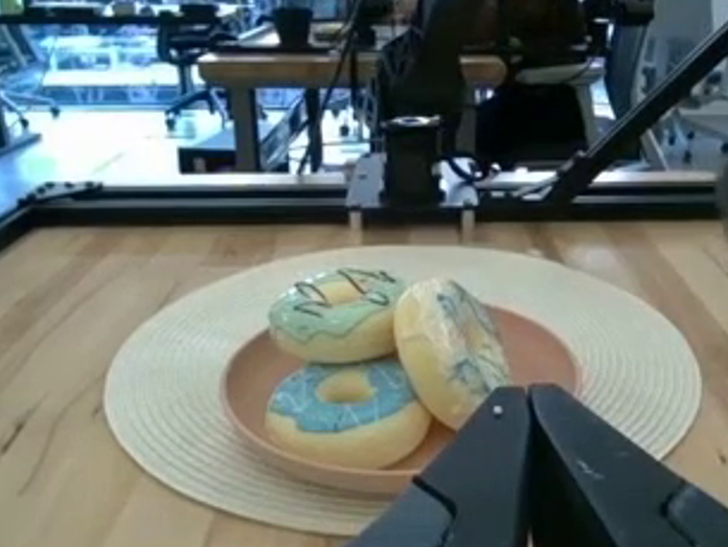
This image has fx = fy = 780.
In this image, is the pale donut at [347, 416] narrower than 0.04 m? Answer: No.
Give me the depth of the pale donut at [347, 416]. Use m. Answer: Depth: 0.369 m.
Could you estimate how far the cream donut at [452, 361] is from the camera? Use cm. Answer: 36.0 cm or so.
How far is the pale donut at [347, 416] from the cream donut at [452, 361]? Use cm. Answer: Somewhere around 5.8 cm.
